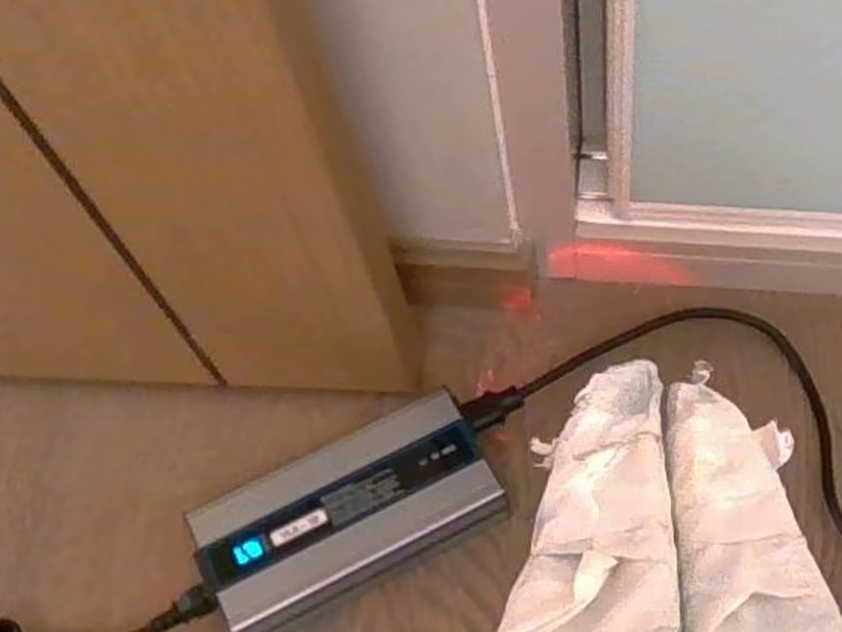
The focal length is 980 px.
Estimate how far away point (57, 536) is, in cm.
80.9
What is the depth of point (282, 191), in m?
0.587
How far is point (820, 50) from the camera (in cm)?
64.2
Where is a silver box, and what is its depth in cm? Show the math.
Position in the image: (350, 514)
Opposite edges: (298, 459), (359, 582)
Apparent span = sqrt((359 - 298)^2 + (582 - 459)^2) = 137 px
Real span: about 11.0 cm
Distance from the camera = focal length * real span / apparent span = 980 * 11.0 / 137 = 78.7 cm
